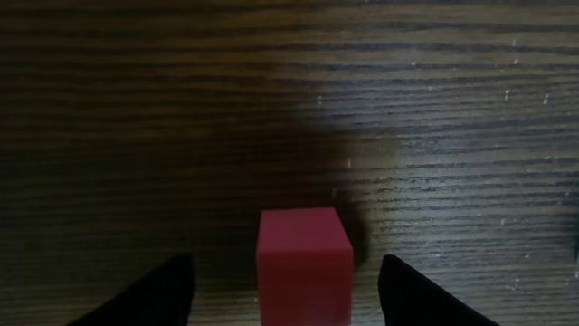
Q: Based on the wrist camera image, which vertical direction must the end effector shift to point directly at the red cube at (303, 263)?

up

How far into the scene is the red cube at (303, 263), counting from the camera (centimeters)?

7.5 cm

